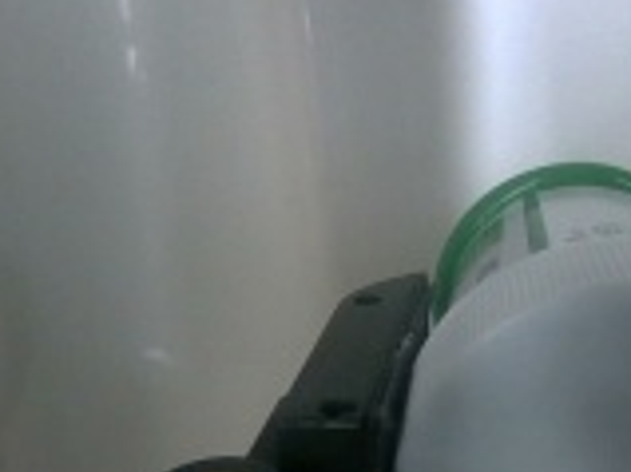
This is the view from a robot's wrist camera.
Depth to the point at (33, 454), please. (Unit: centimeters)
21.8
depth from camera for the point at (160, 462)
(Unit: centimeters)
21.3
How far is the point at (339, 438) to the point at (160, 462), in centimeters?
14.8
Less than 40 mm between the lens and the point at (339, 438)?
no
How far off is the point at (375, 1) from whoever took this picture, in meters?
0.177
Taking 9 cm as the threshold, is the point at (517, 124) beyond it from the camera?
yes
